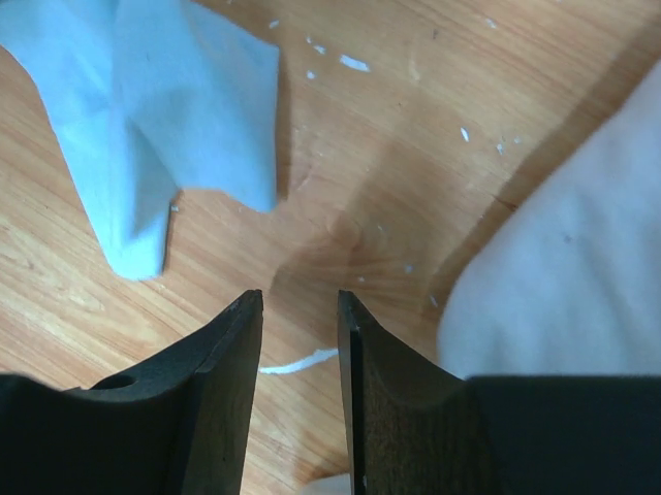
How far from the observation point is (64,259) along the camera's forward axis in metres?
0.174

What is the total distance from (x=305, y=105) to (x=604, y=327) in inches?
3.87

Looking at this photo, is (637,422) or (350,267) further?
(350,267)

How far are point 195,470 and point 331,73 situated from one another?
0.109 m

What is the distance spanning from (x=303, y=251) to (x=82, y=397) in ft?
0.369

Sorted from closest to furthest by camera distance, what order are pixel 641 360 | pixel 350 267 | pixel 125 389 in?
1. pixel 125 389
2. pixel 641 360
3. pixel 350 267

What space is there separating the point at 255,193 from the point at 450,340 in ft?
0.243

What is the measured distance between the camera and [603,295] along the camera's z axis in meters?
0.098

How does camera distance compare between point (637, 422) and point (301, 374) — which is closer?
point (637, 422)

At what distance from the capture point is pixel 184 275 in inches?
6.51

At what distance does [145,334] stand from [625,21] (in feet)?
0.618

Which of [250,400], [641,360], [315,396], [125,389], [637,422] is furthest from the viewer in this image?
[315,396]

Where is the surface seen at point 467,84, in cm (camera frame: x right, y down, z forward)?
(3.8, -4.6, 12.5)

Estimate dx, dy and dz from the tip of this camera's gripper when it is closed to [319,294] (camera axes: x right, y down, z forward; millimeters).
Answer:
(7, -2, 8)

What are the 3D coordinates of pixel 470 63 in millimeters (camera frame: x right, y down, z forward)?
(39, -51, 123)

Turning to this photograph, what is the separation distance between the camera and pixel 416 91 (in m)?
0.128

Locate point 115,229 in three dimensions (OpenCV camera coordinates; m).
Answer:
(-0.079, -0.007, 0.160)

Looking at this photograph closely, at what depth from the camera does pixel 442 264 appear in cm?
14.5

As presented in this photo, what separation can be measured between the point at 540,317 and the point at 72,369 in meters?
0.190

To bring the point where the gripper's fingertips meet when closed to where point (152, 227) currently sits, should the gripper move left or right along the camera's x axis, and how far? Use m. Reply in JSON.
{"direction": "left", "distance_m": 0.053}

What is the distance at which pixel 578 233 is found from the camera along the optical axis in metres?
0.104

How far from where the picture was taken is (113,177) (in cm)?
14.7

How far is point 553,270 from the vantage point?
10.9 cm

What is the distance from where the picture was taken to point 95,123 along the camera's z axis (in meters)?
0.150

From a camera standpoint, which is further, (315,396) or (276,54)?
(315,396)

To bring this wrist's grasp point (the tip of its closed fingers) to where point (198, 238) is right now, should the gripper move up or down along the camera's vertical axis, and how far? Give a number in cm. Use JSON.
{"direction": "up", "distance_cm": 2.2}

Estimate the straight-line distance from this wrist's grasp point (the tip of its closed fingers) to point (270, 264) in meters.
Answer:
0.018
